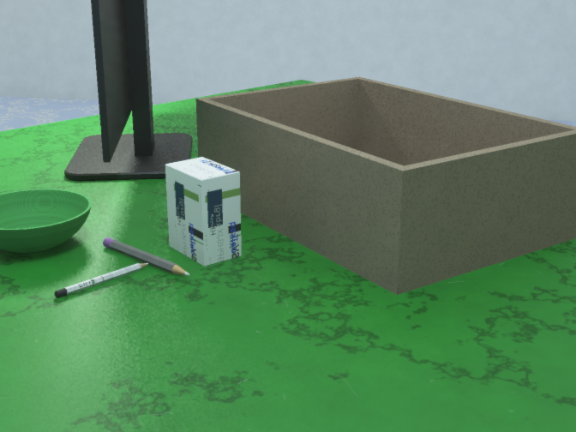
(1) Estimate, in the real 3D scene, the distance from the box @ <204, 210> to the monitor @ <122, 98>. Report lengths in centimetres. Just the number.
Solution: 31.4
(2) Please report the distance between the lens and the box @ <204, 210>. Report lengths in centimetres. Just the number.
Solution: 81.5
(3) what depth is the monitor @ <122, 98> at
Report lengths in centimetres. Just the number.
Solution: 106.1
(4) Camera-to-point <412, 120> range? Report lengths in centimetres. Just the number.
Solution: 107.7
(5) The bowl @ <28, 215> and the pencil @ <99, 280>: which is further from the camera?
Solution: bowl
(6) Can you tell if point <161, 204> is more than 200 cm away from the camera? Reply YES or NO.
Solution: NO
(7) Point <319, 297> — depth? Report lengths in centimetres. Just the number.
Solution: 76.9
(8) how far is it the pencil @ <99, 280> to the bowl @ <28, 215>
Report lengths in centimetres. Just the number.
Solution: 19.4
